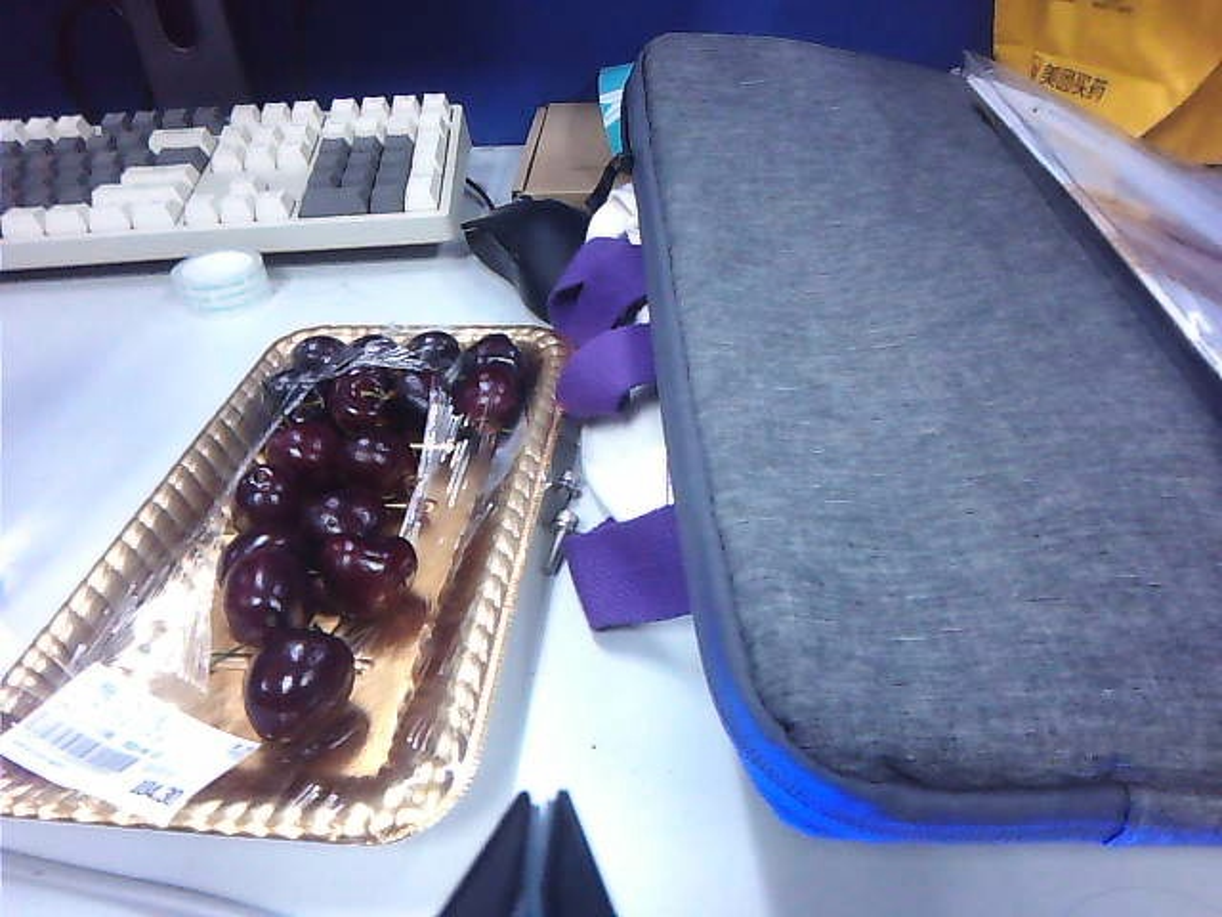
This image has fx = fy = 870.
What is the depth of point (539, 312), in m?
0.44
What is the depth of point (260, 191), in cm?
48.6
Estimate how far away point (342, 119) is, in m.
0.54
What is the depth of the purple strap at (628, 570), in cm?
27.0
